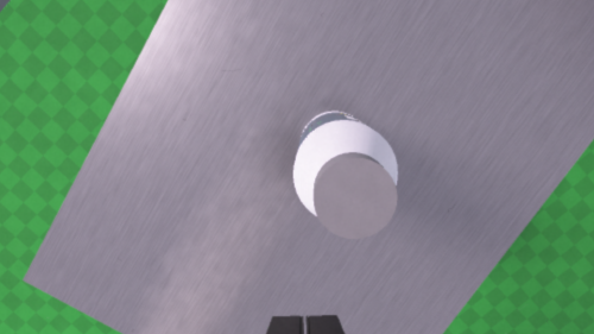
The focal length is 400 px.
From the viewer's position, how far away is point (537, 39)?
0.260 metres

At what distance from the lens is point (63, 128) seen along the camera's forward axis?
0.284 metres

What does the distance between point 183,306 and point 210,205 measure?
8.3 cm

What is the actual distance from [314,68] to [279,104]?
0.033 metres

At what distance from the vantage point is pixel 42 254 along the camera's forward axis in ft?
0.991

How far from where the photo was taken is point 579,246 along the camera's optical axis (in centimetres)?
28.6

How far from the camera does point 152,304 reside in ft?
1.006

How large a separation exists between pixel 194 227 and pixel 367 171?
188 millimetres

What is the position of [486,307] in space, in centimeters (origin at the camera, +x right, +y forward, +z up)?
(14.4, 29.8, -10.7)

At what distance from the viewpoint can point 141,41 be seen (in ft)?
0.890

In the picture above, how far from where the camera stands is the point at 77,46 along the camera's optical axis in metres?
0.274

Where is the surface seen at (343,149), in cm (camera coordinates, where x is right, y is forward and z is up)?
(1.9, 15.9, 0.7)

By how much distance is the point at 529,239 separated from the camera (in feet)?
0.940

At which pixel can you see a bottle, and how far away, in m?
(347, 177), 0.141 m

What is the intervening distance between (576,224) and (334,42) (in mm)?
218
